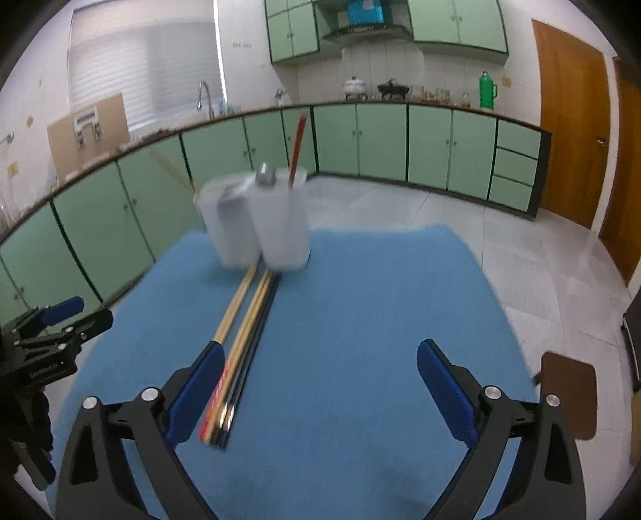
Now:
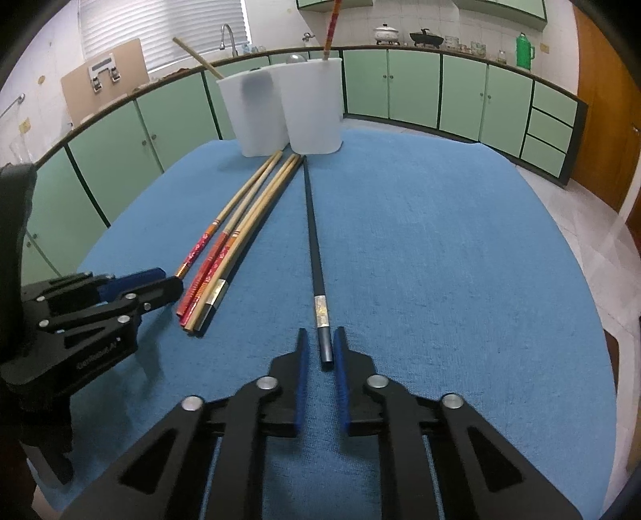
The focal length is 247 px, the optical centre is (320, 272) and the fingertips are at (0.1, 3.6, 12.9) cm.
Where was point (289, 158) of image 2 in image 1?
[263, 275]
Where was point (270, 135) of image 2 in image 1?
[245, 250]
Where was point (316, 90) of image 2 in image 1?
[284, 214]
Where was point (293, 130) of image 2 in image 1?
[265, 247]
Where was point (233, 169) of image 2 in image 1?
[215, 283]
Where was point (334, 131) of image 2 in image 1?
[302, 244]
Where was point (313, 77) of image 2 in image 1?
[280, 204]
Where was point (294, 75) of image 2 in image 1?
[263, 202]
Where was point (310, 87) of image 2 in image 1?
[278, 212]
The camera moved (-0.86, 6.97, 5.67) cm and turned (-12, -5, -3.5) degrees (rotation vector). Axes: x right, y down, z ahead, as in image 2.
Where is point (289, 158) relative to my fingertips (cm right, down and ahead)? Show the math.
Same point in image 1: (263, 275)
Lens distortion: too large to triangulate
Depth ≈ 27.2 cm
Right of the camera ≈ -3.8 cm
Down from the camera ≈ -13.7 cm
From the fingertips = (right, down, depth) - fingertips = (-3.8, -13.7, 27.2) - (0.1, 3.6, 12.9) = (-3.9, -17.3, 14.3) cm
Between the fingers? no
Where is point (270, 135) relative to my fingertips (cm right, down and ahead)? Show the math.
Same point in image 1: (245, 250)
Lens distortion: too large to triangulate
Depth ≈ 27.8 cm
Right of the camera ≈ -6.4 cm
Down from the camera ≈ -17.6 cm
From the fingertips = (right, down, depth) - fingertips = (-6.4, -17.6, 27.8) - (0.1, 3.6, 12.9) = (-6.5, -21.2, 14.9) cm
Between the fingers? no
